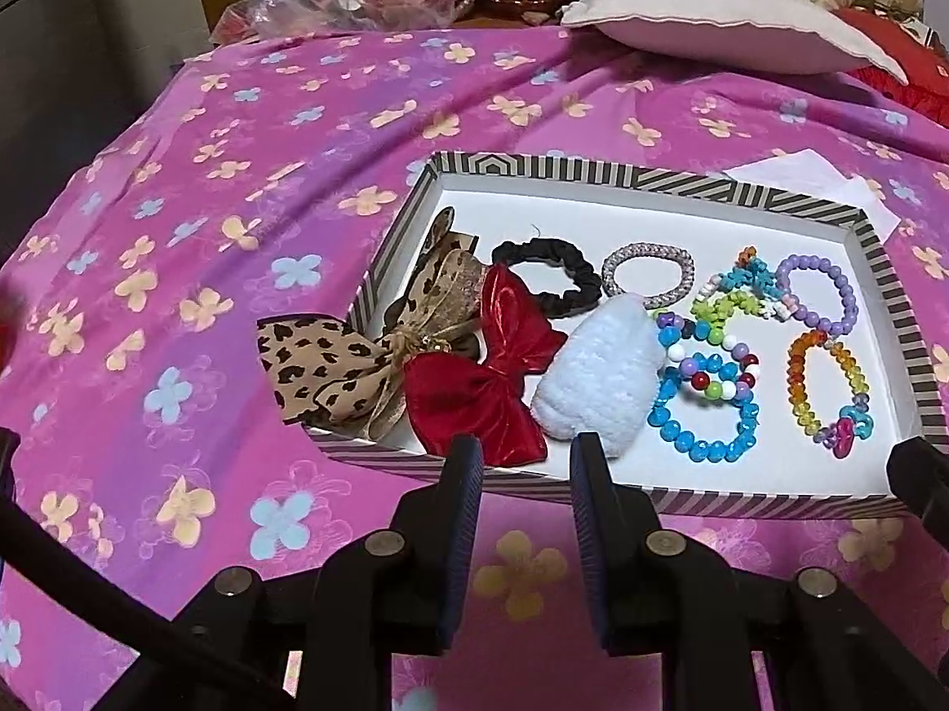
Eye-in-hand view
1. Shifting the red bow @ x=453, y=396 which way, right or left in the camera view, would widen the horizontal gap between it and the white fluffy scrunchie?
left
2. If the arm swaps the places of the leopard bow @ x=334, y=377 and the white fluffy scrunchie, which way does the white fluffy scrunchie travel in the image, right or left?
left
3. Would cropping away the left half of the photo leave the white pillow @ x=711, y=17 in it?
yes
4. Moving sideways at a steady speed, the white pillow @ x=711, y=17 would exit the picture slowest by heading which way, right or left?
left
